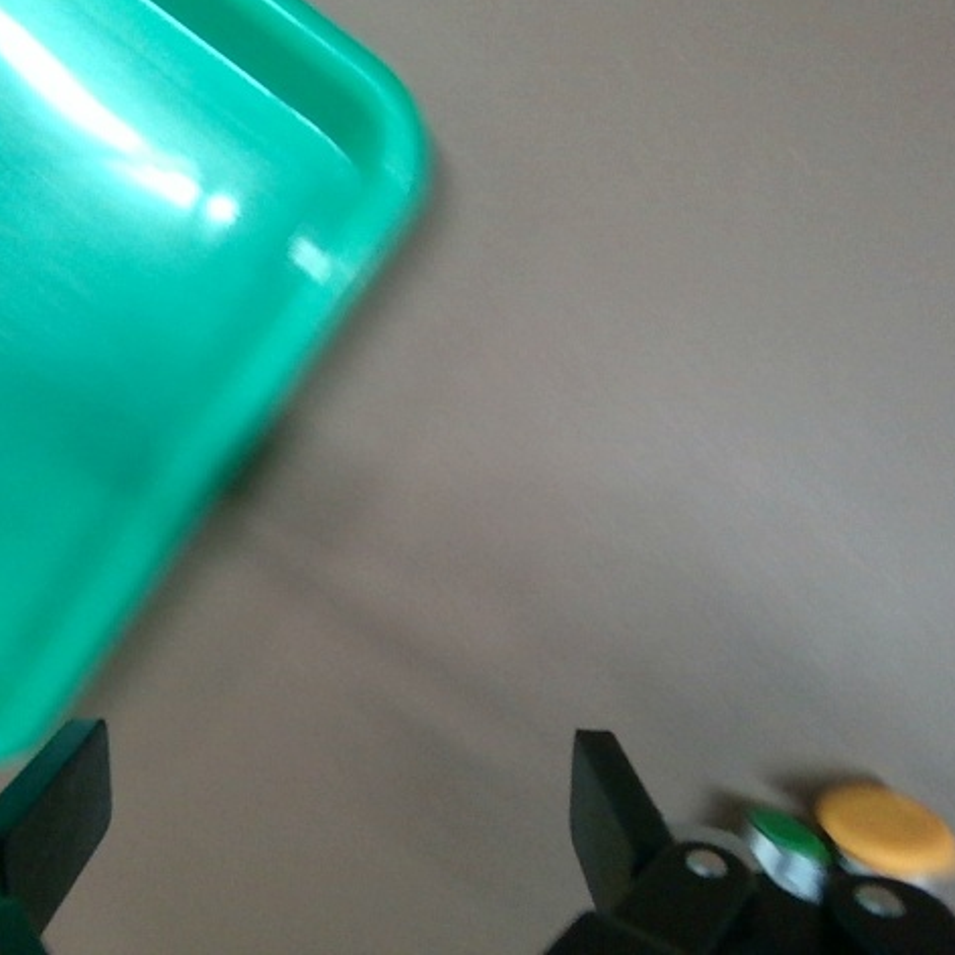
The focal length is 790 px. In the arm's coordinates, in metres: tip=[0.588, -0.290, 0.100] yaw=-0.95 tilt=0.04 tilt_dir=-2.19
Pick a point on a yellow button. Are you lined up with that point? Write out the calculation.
Yellow button: pixel (878, 828)
Spot straight below the gripper: (357, 621)
Error right in the image ≈ 0.174 m
Error up in the image ≈ -0.070 m
Image right, in the arm's axes = (cos(yaw), sin(yaw)) = (cos(-0.95), sin(-0.95)) = (0.582, -0.813)
Image up, in the arm's axes = (-sin(yaw), cos(yaw)) = (0.813, 0.582)
Move = error right * image right + error up * image up = 0.174 * (0.582, -0.813) + (-0.070) * (0.813, 0.582) = (0.044, -0.182) m
New position = tip + move = (0.588, -0.290) + (0.044, -0.182) = (0.632, -0.472) m
Length of the move = sqrt(0.044^2 + (-0.182)^2) = 0.187 m
Lined up (within 0.02 m)? 0.187 >= 0.02, so no
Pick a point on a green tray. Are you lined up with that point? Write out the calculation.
Green tray: pixel (57, 226)
Spot straight below the gripper: (357, 621)
Error right in the image ≈ -0.090 m
Error up in the image ≈ 0.131 m
Image right, in the arm's axes = (cos(yaw), sin(yaw)) = (cos(-0.95), sin(-0.95)) = (0.582, -0.813)
Image up, in the arm's axes = (-sin(yaw), cos(yaw)) = (0.813, 0.582)
Move = error right * image right + error up * image up = -0.090 * (0.582, -0.813) + 0.131 * (0.813, 0.582) = (0.054, 0.149) m
New position = tip + move = (0.588, -0.290) + (0.054, 0.149) = (0.642, -0.141) m
Length of the move = sqrt(0.054^2 + 0.149^2) = 0.158 m
Lined up (within 0.02 m)? 0.158 >= 0.02, so no
